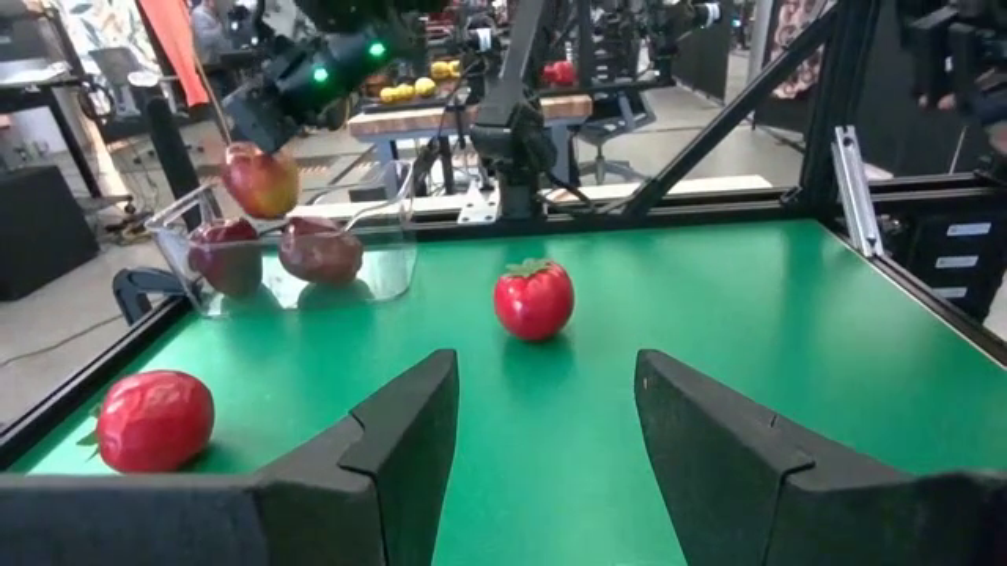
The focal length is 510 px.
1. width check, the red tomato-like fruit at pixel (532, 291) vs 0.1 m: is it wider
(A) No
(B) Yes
A
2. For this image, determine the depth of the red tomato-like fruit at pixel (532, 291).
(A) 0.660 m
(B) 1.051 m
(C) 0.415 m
C
